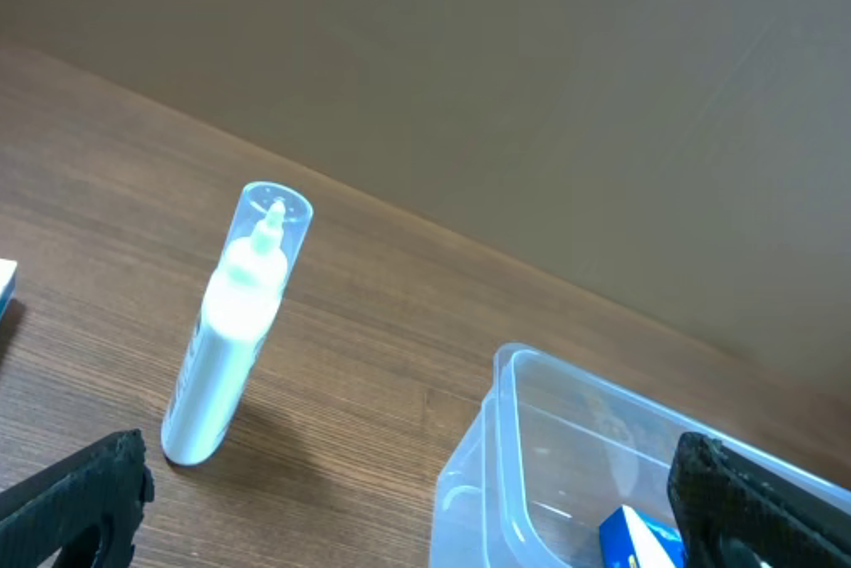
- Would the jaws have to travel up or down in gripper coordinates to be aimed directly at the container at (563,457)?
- Down.
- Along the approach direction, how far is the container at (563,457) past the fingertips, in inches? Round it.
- 6 inches.
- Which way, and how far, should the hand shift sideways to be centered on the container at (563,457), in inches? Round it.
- Right: 3 inches.
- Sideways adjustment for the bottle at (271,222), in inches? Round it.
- Left: 2 inches.
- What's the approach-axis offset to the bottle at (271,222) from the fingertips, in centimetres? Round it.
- 14 centimetres.
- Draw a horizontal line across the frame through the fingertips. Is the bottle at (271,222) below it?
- No.
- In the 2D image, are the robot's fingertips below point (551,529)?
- No.
